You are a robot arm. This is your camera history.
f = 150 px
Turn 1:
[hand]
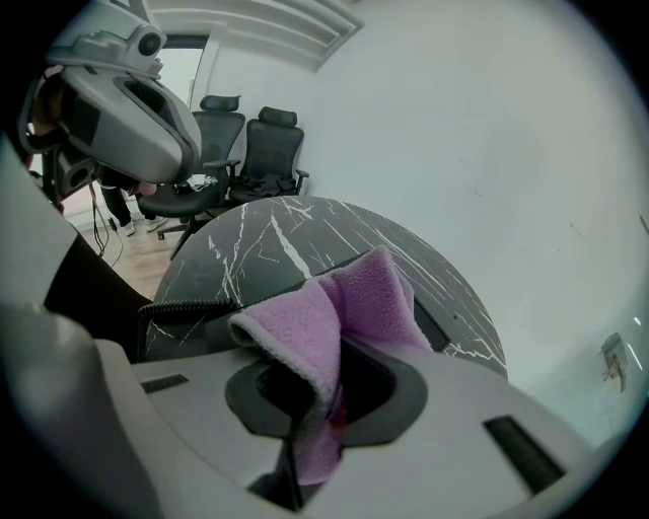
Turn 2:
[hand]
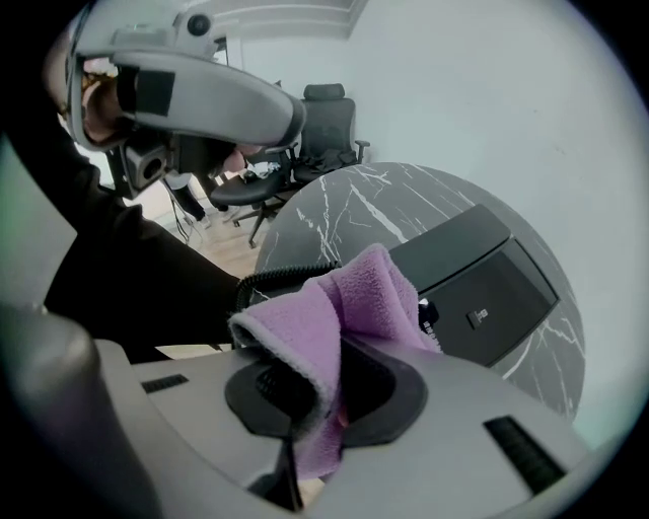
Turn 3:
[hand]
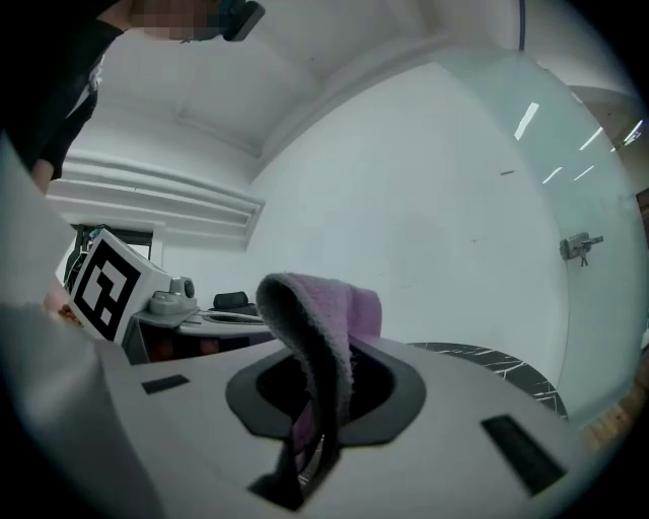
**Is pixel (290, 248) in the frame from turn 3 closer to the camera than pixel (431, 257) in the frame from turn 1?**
No

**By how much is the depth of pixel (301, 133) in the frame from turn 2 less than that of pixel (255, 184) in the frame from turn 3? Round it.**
64 centimetres

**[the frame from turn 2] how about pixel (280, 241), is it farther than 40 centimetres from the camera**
No

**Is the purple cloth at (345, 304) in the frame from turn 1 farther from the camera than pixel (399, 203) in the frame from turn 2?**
No

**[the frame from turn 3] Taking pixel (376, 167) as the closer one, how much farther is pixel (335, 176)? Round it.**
About 18 centimetres

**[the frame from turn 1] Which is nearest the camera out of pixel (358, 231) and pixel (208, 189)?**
Pixel (358, 231)

